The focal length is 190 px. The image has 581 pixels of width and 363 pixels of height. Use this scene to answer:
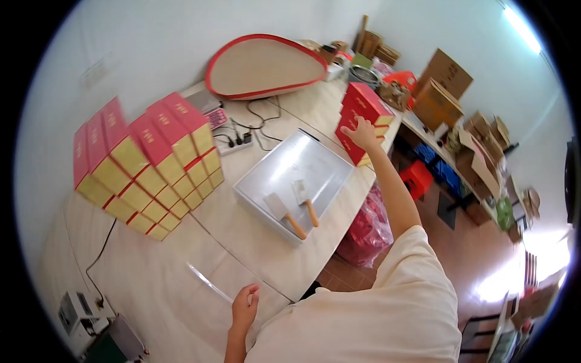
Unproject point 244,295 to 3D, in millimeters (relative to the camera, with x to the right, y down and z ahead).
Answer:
(-135, 292, 402)

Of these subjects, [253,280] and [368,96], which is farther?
[368,96]

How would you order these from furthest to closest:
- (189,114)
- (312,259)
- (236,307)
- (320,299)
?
1. (312,259)
2. (189,114)
3. (236,307)
4. (320,299)

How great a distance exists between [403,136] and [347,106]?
137.4cm

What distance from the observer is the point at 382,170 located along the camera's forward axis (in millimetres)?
386

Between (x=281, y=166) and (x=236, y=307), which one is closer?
(x=236, y=307)

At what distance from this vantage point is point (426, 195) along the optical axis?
2.001m

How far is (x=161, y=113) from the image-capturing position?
45.2 centimetres

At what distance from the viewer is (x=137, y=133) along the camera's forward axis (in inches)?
16.01

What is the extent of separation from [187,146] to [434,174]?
9.034ft

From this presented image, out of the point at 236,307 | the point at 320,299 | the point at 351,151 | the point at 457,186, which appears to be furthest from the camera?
the point at 457,186

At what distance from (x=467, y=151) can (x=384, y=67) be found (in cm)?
142.0

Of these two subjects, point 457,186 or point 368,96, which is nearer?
point 368,96

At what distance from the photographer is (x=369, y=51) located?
260.8cm

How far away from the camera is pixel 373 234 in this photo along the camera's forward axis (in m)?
1.001

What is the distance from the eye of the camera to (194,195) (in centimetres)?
62.9

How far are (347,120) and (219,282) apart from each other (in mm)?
948

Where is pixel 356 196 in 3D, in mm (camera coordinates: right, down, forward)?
(288, 68, 868)

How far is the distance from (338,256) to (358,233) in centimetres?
41.7

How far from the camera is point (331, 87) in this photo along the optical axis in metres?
1.365

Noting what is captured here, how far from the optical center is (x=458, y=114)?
105.9 centimetres

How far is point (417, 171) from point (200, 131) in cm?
180.4

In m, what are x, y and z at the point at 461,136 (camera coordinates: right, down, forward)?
(1.447, -0.409, 1.120)
